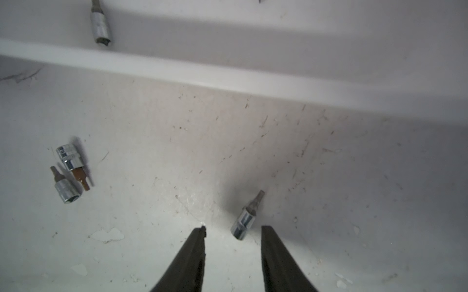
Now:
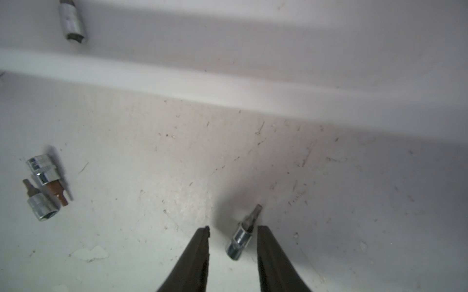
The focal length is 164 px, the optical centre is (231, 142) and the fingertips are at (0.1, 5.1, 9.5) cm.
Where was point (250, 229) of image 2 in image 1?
[253, 212]
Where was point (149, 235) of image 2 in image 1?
[161, 218]
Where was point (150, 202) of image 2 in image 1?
[163, 188]
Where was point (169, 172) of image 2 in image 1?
[181, 161]
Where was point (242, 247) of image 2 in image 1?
[246, 229]
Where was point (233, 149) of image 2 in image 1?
[239, 140]
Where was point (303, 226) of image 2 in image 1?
[301, 211]
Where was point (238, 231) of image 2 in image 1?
[243, 215]
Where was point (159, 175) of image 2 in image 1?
[172, 163]
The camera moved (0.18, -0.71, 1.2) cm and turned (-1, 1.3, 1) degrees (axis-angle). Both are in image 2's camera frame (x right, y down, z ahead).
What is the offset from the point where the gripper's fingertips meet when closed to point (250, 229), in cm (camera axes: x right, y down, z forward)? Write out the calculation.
In image 1: (253, 212)
Lens distortion: small
With the camera's turn undone = (253, 212) rotated by (1, -1.3, -1) degrees = (250, 208)
Shift in y = 208 - 229 = -21 px
Pixels from centre = 208 - 142 = 66 px
Depth = (focal length · move down - pixels from centre · move ahead) / shift = (164 · (-0.71) - 66 · 1.2) / (-21) = (-116.44 - 79.2) / (-21) = -195.64 / (-21) = 9.3 cm
Right of the camera ≈ 1.1 cm
Down from the camera ≈ 4.6 cm
Offset = (right, down, depth) - fingertips = (1.1, 4.6, 9.3) - (0.1, 5.1, 9.5) = (1.0, -0.5, -0.2) cm
Would the fingertips close on that exact spot? yes
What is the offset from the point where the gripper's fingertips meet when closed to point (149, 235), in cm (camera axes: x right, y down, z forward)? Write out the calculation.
In image 1: (161, 218)
Lens distortion: small
With the camera's turn undone = (161, 218) rotated by (1, -1.3, -1) degrees = (158, 217)
Shift in y = 217 - 235 = -18 px
Pixels from centre = 217 - 142 = 75 px
Depth = (focal length · move down - pixels from centre · move ahead) / shift = (164 · (-0.71) - 75 · 1.2) / (-18) = (-116.44 - 90) / (-18) = -206.44 / (-18) = 11.5 cm
Right of the camera ≈ -5.8 cm
Down from the camera ≈ 6.1 cm
Offset = (right, down, depth) - fingertips = (-5.8, 6.1, 11.5) - (0.1, 5.1, 9.5) = (-5.9, 1.0, 2.0) cm
Would the fingertips close on that exact spot? no
